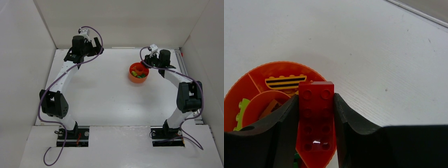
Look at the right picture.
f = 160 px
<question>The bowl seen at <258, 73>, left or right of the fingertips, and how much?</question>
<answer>left by 7.7 cm</answer>
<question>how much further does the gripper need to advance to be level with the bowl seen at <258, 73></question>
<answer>approximately 5.4 cm</answer>
